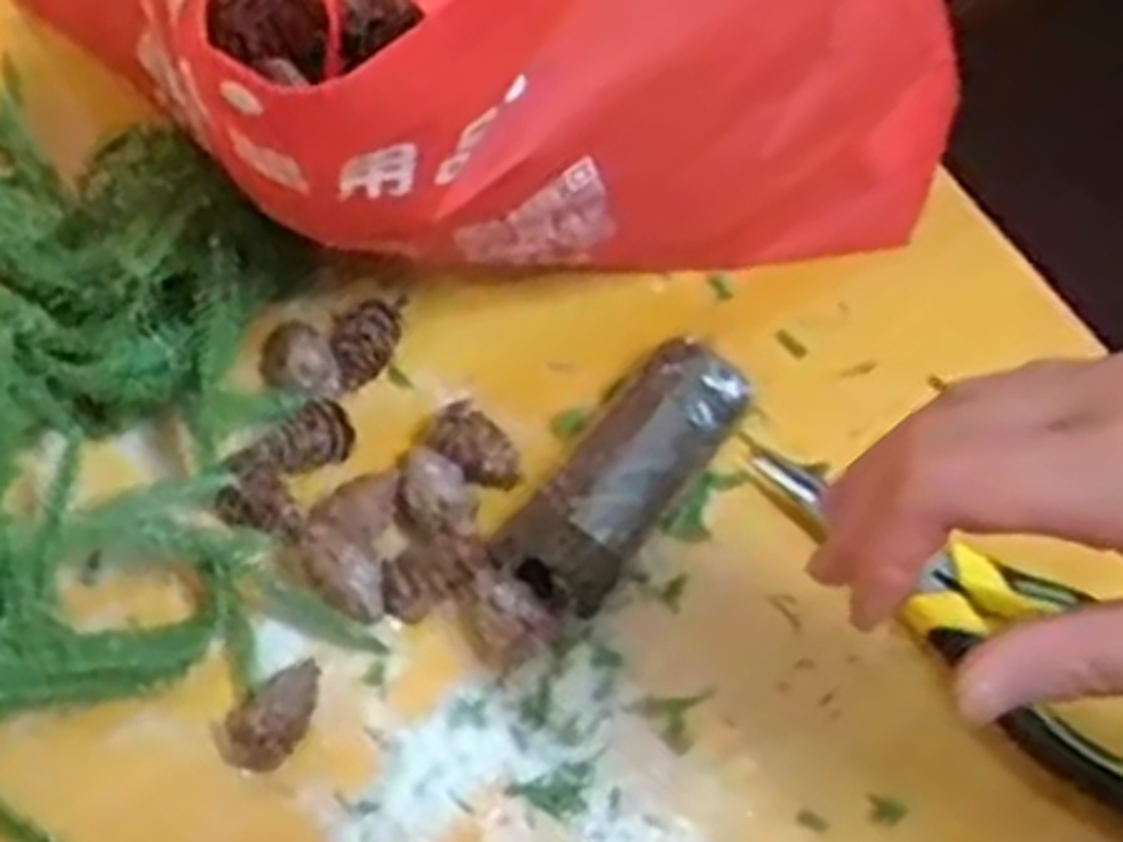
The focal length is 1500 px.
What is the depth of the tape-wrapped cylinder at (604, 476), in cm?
50.8
